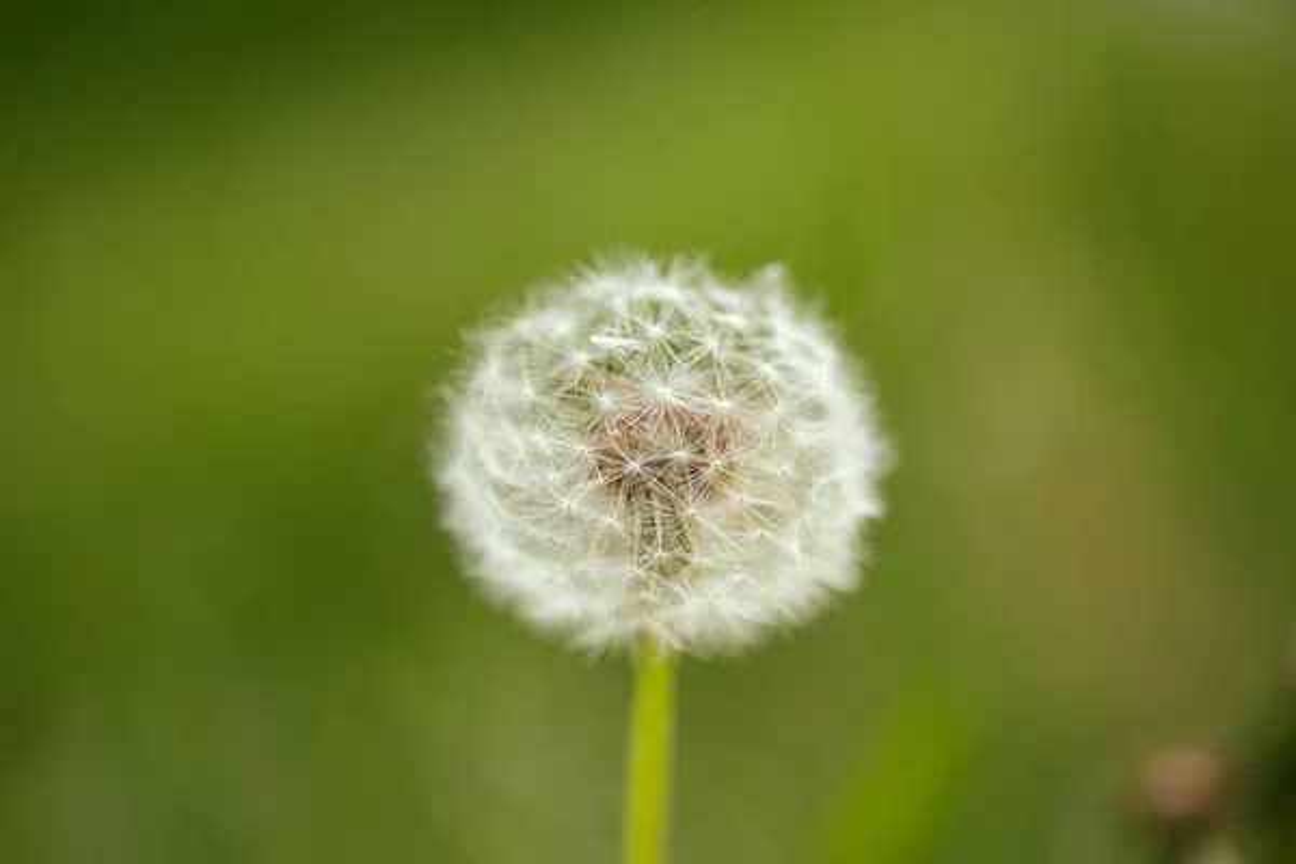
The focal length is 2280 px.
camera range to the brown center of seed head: 207 millimeters
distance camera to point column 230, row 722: 270 millimeters
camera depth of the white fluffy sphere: 206 millimeters
